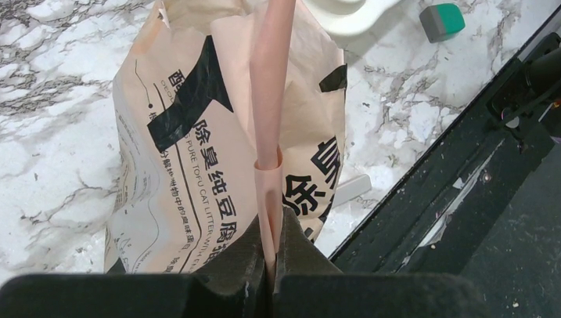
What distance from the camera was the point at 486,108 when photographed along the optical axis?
455 mm

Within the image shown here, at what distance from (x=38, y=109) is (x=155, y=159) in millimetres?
207

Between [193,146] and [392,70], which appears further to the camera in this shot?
[392,70]

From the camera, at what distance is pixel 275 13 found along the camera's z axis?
0.256ft

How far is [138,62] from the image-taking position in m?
0.185

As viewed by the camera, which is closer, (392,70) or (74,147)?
(74,147)

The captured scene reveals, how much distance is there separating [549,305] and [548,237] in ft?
0.286

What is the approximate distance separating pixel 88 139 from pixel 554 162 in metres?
0.588

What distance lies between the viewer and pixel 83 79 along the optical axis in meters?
0.332

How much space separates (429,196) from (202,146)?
331 mm

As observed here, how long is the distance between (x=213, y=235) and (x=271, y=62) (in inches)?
4.08

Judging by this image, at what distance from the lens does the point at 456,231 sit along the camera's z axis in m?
0.398

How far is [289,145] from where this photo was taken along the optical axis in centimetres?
15.3

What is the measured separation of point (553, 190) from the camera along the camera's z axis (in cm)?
45.2

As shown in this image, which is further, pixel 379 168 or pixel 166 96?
pixel 379 168

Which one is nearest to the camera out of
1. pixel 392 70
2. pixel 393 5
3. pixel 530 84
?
pixel 393 5

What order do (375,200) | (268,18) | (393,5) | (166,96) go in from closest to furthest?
(268,18), (166,96), (393,5), (375,200)

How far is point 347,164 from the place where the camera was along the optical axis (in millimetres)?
383

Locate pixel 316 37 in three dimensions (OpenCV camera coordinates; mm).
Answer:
(17, -57, 161)

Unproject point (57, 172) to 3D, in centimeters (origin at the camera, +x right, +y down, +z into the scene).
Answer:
(-20.0, 1.2, 30.9)

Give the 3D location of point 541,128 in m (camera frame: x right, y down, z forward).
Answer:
(0.374, -0.045, 0.468)

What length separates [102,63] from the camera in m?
0.339

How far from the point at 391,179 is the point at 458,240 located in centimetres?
11.3
